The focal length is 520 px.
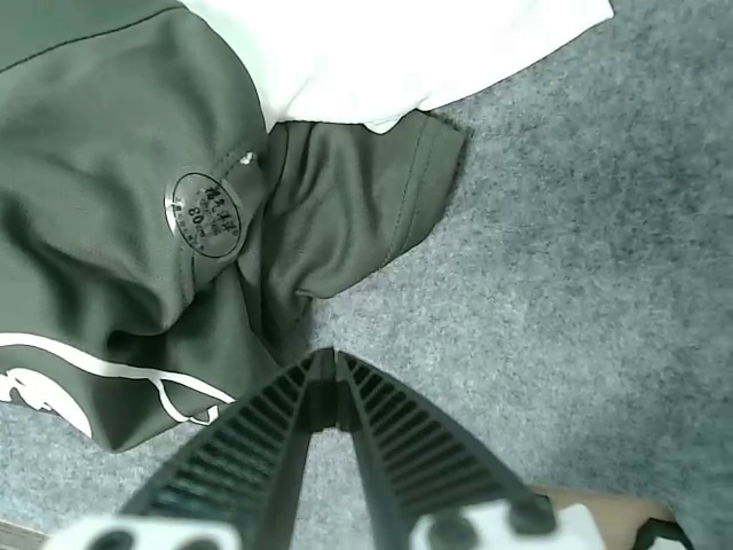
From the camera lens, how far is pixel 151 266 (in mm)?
187

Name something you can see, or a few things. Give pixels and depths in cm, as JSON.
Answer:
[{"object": "dark shirt", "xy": [150, 229], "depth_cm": 18.2}, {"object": "white shirt", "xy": [389, 52], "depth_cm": 19.8}]

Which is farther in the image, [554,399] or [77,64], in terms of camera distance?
[554,399]

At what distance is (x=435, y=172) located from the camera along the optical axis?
20.9cm

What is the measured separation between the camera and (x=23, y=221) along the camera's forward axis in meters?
0.17

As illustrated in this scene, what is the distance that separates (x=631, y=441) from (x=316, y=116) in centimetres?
18.6

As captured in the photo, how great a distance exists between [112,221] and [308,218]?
2.91 inches

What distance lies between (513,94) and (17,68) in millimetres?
183

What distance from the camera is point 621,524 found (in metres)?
0.22

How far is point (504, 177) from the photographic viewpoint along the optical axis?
217 mm

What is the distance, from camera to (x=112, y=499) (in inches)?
10.71

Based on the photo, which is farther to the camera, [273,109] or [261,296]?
[261,296]

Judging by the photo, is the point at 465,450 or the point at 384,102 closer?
the point at 465,450

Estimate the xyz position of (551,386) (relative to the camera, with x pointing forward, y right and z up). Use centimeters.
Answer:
(22.0, 7.9, -4.7)

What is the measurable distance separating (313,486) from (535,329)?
0.13 m

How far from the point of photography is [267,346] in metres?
0.22

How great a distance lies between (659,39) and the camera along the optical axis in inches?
7.89

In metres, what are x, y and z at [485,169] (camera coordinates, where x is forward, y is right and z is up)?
(0.218, 0.051, 0.045)
